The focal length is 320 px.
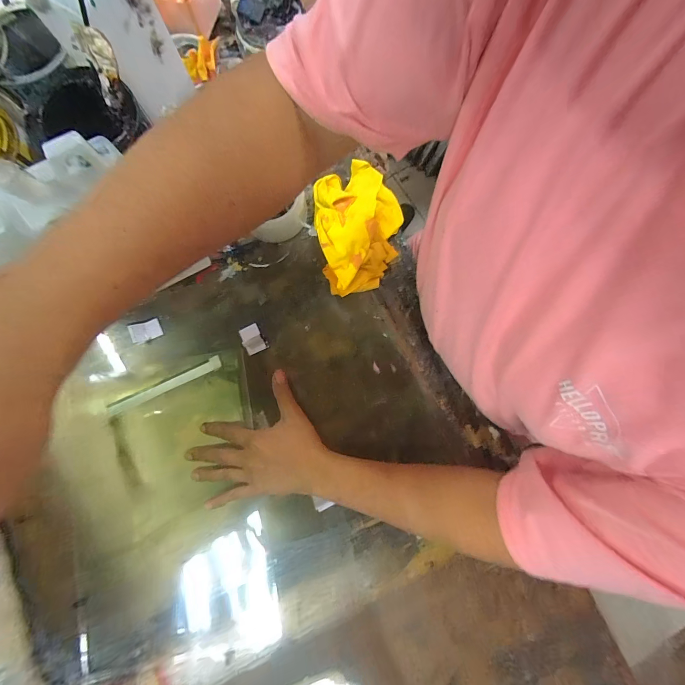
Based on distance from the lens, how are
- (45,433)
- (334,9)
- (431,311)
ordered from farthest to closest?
(431,311) > (334,9) > (45,433)

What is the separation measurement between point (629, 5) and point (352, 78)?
0.142 meters

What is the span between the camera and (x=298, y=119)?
0.731ft

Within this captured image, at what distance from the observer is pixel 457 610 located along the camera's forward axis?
16.09 inches

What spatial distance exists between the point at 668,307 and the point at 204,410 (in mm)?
622

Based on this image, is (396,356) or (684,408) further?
(396,356)

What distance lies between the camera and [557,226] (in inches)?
8.21

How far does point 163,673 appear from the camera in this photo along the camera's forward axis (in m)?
0.393

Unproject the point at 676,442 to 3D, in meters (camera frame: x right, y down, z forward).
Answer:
(0.190, 0.057, 0.180)

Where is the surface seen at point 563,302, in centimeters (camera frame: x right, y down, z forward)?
(15.4, -2.8, 22.1)

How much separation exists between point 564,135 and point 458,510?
33.0 cm

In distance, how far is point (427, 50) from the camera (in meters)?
0.193

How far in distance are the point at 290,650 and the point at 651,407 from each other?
478 millimetres

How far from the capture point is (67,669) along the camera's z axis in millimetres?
392

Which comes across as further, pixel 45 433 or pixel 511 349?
pixel 511 349

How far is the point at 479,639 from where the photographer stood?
1.322 feet

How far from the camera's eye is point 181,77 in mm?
406

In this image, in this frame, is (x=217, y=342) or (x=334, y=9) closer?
(x=334, y=9)

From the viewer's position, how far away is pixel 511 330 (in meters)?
0.269

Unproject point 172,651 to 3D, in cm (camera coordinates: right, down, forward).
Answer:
(-21.3, 38.6, 39.5)

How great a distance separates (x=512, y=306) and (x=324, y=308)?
0.869ft

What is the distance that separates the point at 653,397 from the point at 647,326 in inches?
1.67

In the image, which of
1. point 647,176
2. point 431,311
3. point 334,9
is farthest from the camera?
point 431,311
